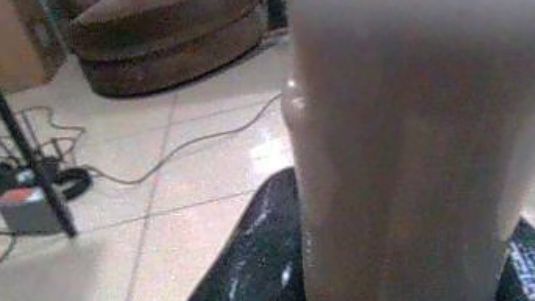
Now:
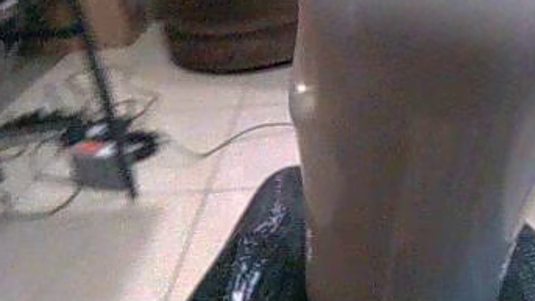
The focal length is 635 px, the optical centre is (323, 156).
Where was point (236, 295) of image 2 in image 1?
on the gripper
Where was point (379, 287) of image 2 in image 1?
on the gripper
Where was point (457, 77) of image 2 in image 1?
on the gripper
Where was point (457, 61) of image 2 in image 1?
on the gripper
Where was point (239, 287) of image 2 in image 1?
on the gripper
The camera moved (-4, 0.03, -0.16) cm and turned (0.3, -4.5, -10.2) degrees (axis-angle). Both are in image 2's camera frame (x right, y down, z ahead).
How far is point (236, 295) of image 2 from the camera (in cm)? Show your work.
In image 1: it moves with the camera, so can't triangulate
Depth ≈ 6.5 cm
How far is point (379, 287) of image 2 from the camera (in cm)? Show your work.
In image 1: it moves with the camera, so can't triangulate
Depth ≈ 5.7 cm
